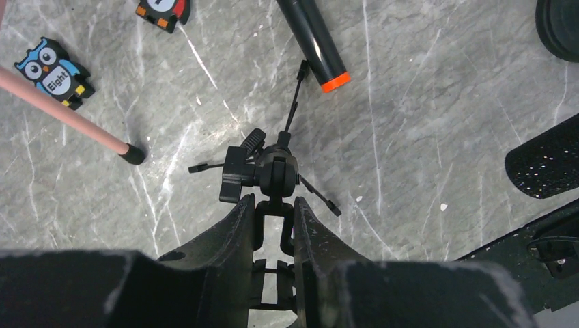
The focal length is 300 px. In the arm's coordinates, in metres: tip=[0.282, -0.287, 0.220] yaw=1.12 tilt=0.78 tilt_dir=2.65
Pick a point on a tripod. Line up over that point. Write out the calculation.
Tripod: pixel (274, 160)
Spot straight below the gripper: (276, 197)
Offset right in the image ≈ -0.001 m
Offset up in the image ≈ 0.018 m
Image right, in the arm's axes = (cos(yaw), sin(yaw)) = (cos(1.12), sin(1.12)) = (0.436, 0.900)
Image up, in the arm's axes = (-sin(yaw), cos(yaw)) = (-0.900, 0.436)
Move = offset right * image right + offset up * image up = -0.001 * (0.436, 0.900) + 0.018 * (-0.900, 0.436) = (-0.017, 0.007) m
Goal = tip + move = (0.282, -0.287) + (-0.017, 0.007) = (0.265, -0.280) m
Length of the move = sqrt((-0.017)^2 + 0.007^2) = 0.018 m
Lined up to begin with (within 0.02 m)? 0.018 < 0.02, so yes
